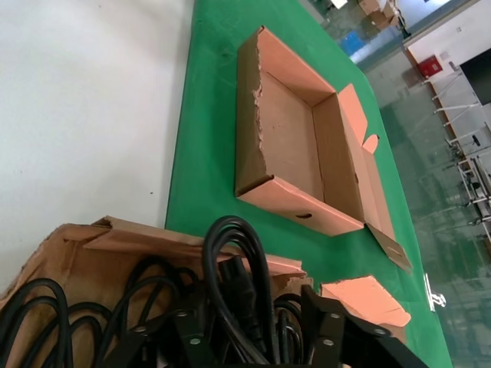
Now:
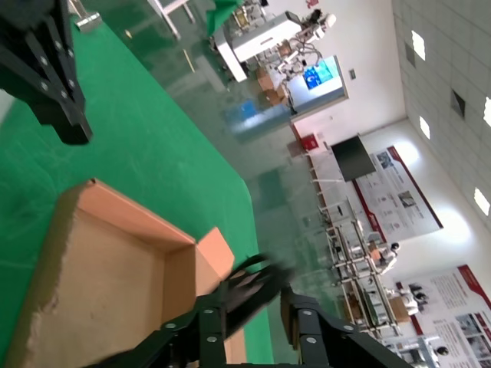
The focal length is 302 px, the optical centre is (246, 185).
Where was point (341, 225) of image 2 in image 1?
[479, 156]
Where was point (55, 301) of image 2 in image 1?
[261, 88]
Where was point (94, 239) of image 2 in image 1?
[264, 81]
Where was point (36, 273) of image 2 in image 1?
[240, 85]
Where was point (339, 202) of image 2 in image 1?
[474, 131]
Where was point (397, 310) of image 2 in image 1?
out of view
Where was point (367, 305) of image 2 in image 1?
out of view
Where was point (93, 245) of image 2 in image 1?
[264, 84]
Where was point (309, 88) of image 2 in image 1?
[425, 1]
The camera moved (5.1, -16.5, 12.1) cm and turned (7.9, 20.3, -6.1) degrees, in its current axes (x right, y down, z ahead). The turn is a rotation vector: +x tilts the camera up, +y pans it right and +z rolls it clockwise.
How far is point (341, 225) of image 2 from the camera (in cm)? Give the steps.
Same point in image 1: (479, 156)
Lens distortion: small
Corrected for the turn = (479, 156) rotated by (-7.9, -20.3, 6.1) degrees = (340, 215)
Shift in y = 215 - 225 = -10 px
Pixels from centre = 215 - 185 = 30 px
Depth = (focal length · move down - pixels from centre · move ahead) / shift = (302 · (-16.5) - 30 · 12.1) / (-10) = (-4983 - 363) / (-10) = -5346 / (-10) = 534.6 cm
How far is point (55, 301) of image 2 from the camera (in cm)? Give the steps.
Same point in image 1: (261, 88)
Lens distortion: small
Corrected for the turn = (261, 88) rotated by (-7.9, -20.3, 6.1) degrees = (161, 126)
Shift in y = 126 - 301 = -175 px
Pixels from centre = 126 - 185 = -59 px
Depth = (focal length · move down - pixels from centre · move ahead) / shift = (302 · (-16.5) - (-59) · 12.1) / (-175) = (-4983 - (-713.9)) / (-175) = -4269.1 / (-175) = 24.4 cm
